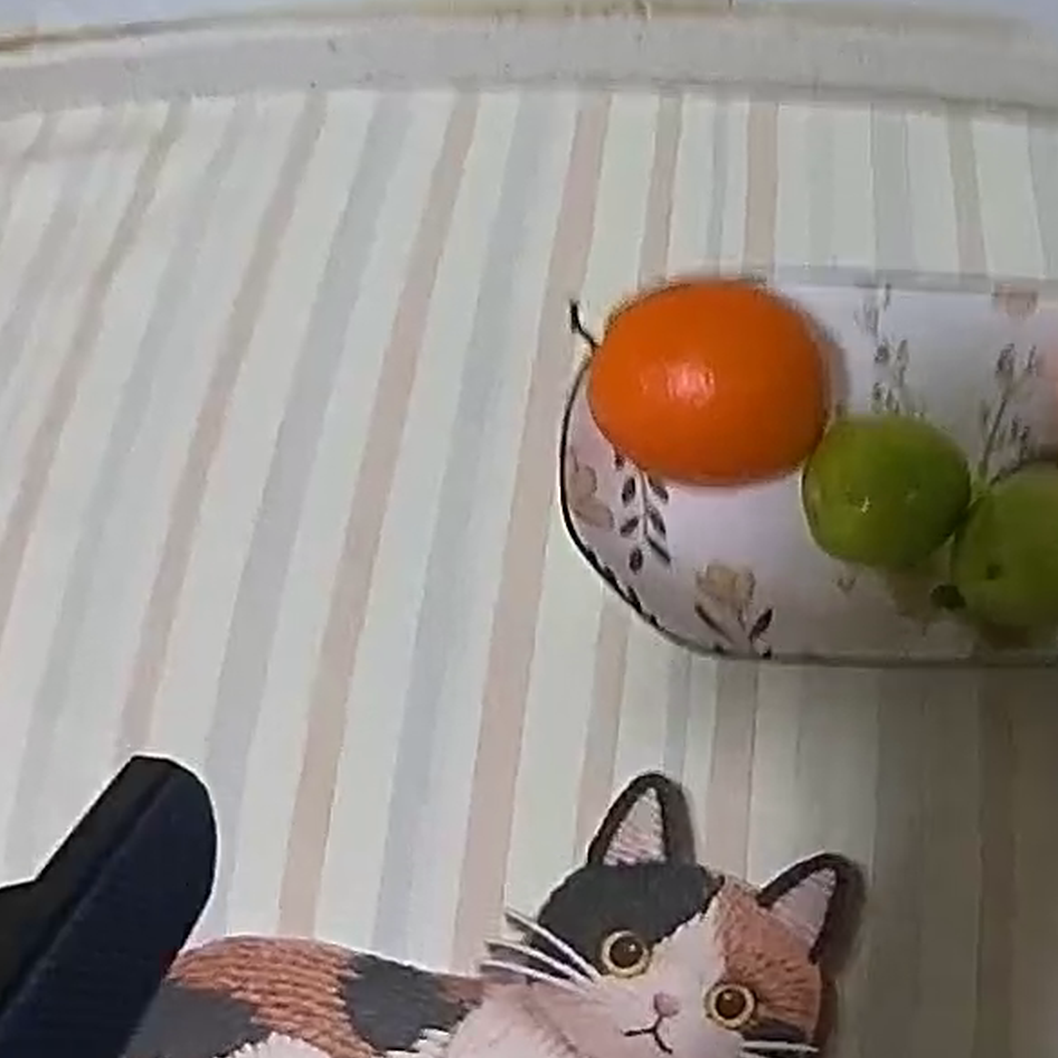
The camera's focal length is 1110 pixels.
Before I pick it up, is the bright orange @ (706, 377) wider than 10 cm?
no
what depth is the floral oval plate @ (726, 572) at
(in centimetres)
around 39.5 cm
